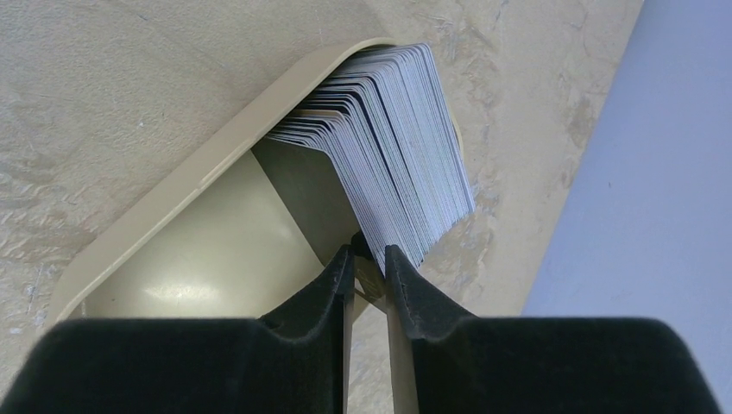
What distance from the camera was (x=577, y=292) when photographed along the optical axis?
1.243ft

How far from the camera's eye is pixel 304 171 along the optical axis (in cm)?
15.0

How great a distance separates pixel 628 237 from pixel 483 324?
405 mm

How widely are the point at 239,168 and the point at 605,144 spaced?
0.383 meters

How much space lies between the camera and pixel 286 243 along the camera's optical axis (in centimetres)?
19.8

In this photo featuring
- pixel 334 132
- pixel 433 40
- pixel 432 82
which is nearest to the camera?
pixel 334 132

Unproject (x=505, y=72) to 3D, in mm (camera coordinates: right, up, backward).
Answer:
(95, 101, -267)

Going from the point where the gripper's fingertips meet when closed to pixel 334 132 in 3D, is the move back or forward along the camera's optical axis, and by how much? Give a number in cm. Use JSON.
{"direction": "back", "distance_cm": 2.3}

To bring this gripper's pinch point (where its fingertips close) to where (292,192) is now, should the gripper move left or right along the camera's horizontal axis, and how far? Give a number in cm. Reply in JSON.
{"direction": "left", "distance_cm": 3.6}

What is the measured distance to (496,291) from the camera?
0.349 meters

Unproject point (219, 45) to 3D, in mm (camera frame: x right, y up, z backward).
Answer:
(-62, 69, -151)

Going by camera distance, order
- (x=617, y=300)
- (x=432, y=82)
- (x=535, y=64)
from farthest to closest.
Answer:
(x=617, y=300) > (x=535, y=64) > (x=432, y=82)

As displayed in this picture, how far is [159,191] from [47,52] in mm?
55

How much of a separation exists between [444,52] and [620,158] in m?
0.268

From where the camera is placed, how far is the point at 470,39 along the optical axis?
0.237 metres

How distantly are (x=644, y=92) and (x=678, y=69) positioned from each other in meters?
0.033

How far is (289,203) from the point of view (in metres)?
0.184

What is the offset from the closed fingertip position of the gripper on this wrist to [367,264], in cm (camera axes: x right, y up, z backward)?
(-0.1, -0.6, -0.7)

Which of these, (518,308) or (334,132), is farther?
(518,308)

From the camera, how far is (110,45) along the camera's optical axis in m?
0.130

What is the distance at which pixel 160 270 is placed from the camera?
16.2 centimetres

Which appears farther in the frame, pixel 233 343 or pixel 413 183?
pixel 413 183

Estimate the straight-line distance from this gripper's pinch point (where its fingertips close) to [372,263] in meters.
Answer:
0.007

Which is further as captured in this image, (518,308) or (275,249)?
(518,308)

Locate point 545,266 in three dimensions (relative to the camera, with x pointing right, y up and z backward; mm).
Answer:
(184, -56, -397)

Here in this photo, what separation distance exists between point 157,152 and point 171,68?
0.033m

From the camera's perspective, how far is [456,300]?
1.016 ft
